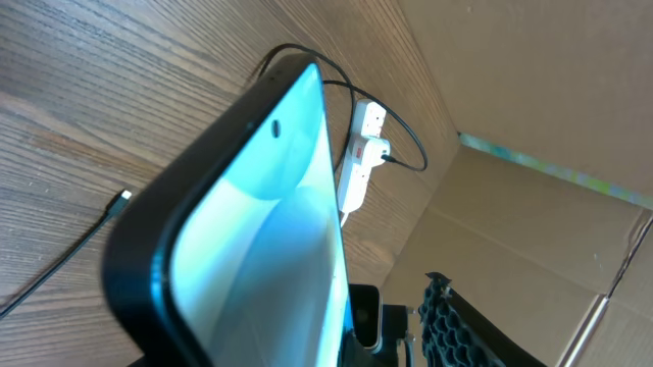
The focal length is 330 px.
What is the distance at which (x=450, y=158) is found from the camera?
3.144 feet

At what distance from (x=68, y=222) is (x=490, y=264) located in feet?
2.858

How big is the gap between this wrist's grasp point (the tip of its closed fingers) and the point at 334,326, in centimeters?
2.6

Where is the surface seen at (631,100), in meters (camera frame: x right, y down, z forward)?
(0.437, -0.121, 0.473)

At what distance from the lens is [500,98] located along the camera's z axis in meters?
0.650

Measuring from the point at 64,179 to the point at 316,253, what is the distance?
12.44 inches

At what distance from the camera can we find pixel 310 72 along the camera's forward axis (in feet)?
0.264

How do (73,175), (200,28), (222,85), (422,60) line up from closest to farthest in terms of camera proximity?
(73,175), (200,28), (222,85), (422,60)

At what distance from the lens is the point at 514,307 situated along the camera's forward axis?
31.33 inches

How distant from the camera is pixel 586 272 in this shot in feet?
2.465

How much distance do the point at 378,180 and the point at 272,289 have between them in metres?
0.658

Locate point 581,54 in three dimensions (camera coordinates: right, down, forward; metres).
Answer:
(0.342, -0.175, 0.442)

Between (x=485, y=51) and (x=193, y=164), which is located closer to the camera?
(x=193, y=164)

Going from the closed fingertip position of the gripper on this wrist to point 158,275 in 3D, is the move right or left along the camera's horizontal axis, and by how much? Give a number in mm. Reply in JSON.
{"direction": "left", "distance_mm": 16}

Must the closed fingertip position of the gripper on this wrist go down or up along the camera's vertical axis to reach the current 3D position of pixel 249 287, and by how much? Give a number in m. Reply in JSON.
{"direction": "up", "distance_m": 0.017}

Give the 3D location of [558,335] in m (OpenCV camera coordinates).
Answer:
(0.522, 0.343, 0.741)

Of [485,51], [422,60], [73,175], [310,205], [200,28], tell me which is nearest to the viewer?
[310,205]

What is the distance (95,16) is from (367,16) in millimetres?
356

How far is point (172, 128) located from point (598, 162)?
2.621 feet

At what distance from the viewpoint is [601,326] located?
71.3 centimetres

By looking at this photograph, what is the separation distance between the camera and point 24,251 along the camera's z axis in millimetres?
299

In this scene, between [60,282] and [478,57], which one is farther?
[478,57]

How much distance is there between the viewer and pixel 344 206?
60.8 cm

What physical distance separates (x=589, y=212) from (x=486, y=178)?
24.1cm

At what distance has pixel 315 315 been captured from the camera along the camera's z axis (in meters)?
0.093

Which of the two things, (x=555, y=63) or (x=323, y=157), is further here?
(x=555, y=63)

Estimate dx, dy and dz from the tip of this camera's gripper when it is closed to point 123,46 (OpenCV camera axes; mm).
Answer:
(-180, -156, 197)
